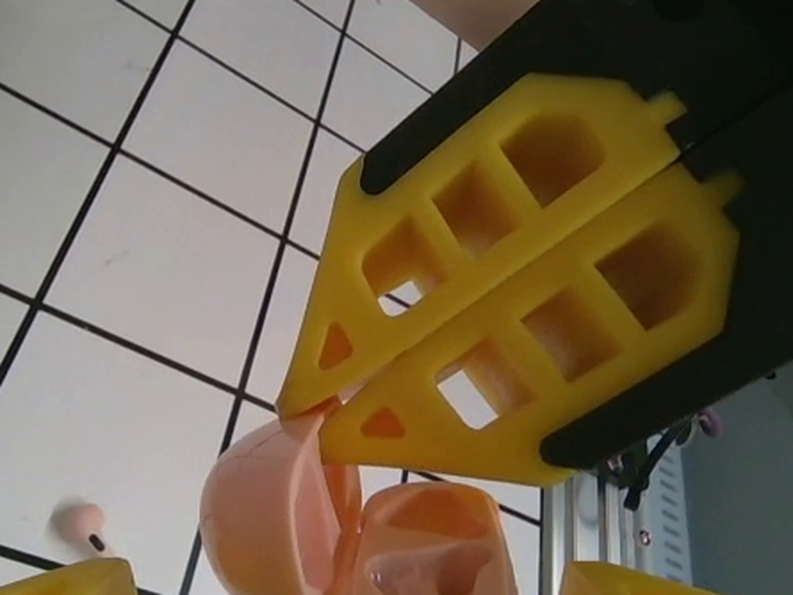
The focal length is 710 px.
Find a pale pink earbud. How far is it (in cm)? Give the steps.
Position in the image: (79, 521)
Edges: (61, 537), (102, 527)
Size in the image = √((102 − 61)² + (537 − 527)²) = 42 px
True size ≈ 1.7 cm
Depth = focal length × true size ÷ size in the image = 710 × 1.7 ÷ 42 = 28.7 cm
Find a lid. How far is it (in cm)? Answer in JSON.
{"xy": [280, 512], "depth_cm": 7.9}
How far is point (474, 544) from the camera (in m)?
0.093
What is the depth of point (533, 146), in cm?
9.1
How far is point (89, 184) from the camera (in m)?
0.342
